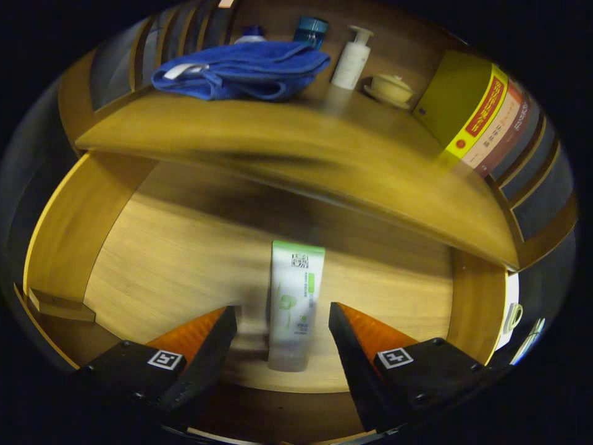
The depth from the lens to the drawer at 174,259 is 17.2 cm.
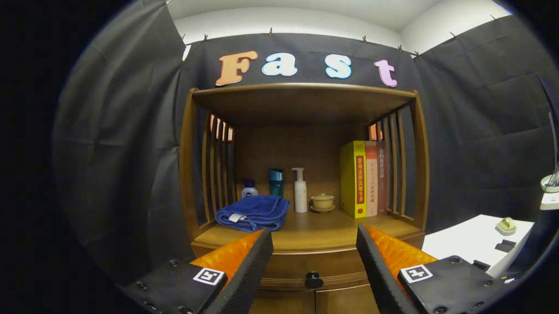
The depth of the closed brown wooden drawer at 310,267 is 31.6 cm.
